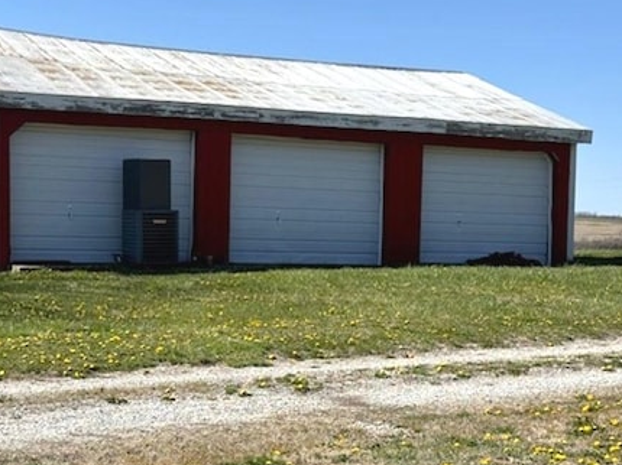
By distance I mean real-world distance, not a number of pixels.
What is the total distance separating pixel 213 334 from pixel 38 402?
3875 millimetres

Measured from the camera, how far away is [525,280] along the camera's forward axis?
61.1ft

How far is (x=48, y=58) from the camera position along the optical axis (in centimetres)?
2271

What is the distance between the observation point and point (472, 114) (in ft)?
80.9

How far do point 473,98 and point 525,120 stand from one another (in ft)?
9.12

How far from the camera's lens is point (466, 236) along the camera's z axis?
24101 mm

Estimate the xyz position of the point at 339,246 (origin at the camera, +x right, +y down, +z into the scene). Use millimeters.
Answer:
(585, 287, 22693)

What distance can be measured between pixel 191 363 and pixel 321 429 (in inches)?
120

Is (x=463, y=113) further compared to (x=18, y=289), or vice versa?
(x=463, y=113)

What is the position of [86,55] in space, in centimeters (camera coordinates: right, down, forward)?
(-500, -394, 2414)

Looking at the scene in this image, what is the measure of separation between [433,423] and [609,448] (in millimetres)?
1296

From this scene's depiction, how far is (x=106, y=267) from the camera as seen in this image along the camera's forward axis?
19.1 metres

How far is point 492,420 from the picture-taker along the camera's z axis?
8286mm

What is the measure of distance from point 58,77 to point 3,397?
1304 cm

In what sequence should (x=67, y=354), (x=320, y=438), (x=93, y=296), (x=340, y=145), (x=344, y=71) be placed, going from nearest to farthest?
(x=320, y=438) → (x=67, y=354) → (x=93, y=296) → (x=340, y=145) → (x=344, y=71)

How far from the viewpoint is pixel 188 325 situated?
12.9m

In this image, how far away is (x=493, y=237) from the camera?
24.5 metres

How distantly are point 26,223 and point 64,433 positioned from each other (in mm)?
12703

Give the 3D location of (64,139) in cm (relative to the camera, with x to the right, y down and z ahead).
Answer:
(-450, -170, 1976)

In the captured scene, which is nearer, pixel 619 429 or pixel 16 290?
pixel 619 429

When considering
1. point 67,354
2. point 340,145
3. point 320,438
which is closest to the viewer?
point 320,438

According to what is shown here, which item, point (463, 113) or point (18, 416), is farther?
point (463, 113)

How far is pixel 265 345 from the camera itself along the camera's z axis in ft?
38.1
